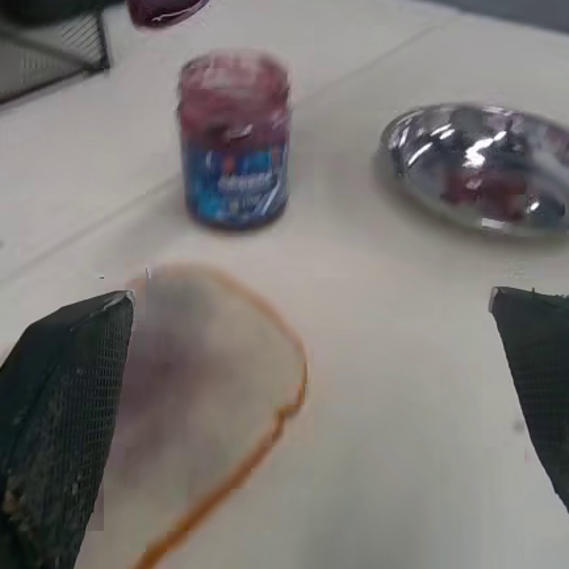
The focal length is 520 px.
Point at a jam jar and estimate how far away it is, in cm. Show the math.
Pixel: (233, 92)
Opposite edges: (233, 51), (233, 227)
Size in the image = 227 − 51 = 176 px
True size ≈ 9.0 cm
Distance from the camera = focal length × true size ÷ size in the image = 520 × 9.0 ÷ 176 = 26.6 cm
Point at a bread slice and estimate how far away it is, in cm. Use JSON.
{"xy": [214, 381], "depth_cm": 19.6}
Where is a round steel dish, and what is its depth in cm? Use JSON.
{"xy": [501, 171], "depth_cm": 33.0}
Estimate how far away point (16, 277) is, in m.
0.252
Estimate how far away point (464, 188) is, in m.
0.318
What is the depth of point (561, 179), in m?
0.316
